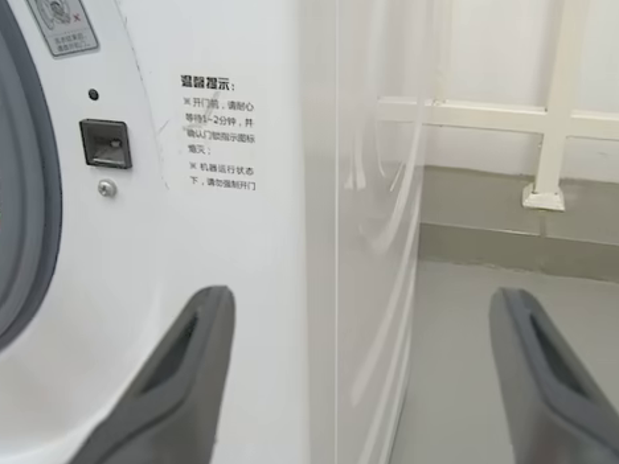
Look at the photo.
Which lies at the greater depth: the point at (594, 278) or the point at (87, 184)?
The more distant is the point at (594, 278).

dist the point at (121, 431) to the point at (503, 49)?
Looks like 125.3 centimeters.

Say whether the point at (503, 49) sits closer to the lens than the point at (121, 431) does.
No.

